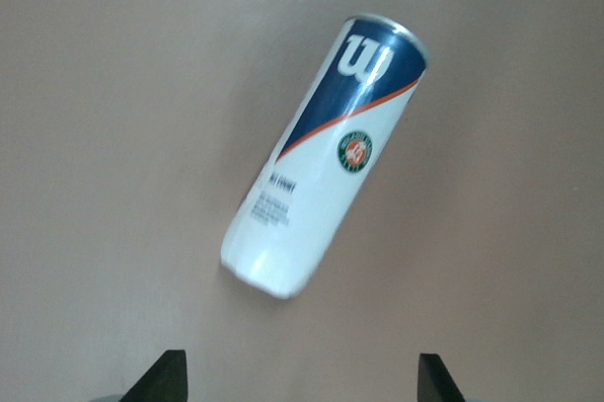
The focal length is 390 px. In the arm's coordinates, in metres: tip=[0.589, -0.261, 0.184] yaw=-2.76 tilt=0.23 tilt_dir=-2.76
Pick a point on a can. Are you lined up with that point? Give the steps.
Can: at (289, 217)
Where the gripper would land: (274, 297)
Error right in the image: about 0.011 m
Error up in the image: about 0.058 m
Image right, in the arm's axes = (cos(yaw), sin(yaw)) = (cos(-2.76), sin(-2.76)) = (-0.928, -0.372)
Image up, in the arm's axes = (-sin(yaw), cos(yaw)) = (0.372, -0.928)
Move = error right * image right + error up * image up = 0.011 * (-0.928, -0.372) + 0.058 * (0.372, -0.928) = (0.011, -0.058) m
New position = tip + move = (0.589, -0.261) + (0.011, -0.058) = (0.600, -0.319) m
Length of the move = sqrt(0.011^2 + (-0.058)^2) = 0.059 m
Lined up (within 0.02 m)? 0.059 >= 0.02, so no
